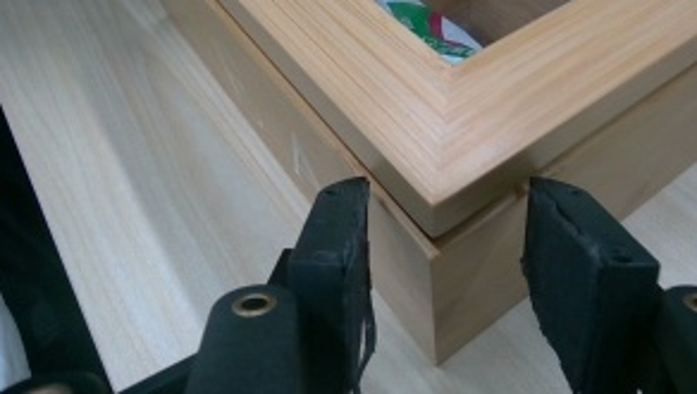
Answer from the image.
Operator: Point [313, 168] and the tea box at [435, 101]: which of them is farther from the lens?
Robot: point [313, 168]
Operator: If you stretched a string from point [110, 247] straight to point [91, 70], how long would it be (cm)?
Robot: around 10.7 centimeters
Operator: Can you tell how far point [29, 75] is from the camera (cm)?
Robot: around 26.9 centimeters
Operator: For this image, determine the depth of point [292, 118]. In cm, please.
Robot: around 12.7 centimeters
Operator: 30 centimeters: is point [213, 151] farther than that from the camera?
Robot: no
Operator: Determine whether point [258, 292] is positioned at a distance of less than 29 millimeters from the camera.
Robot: no
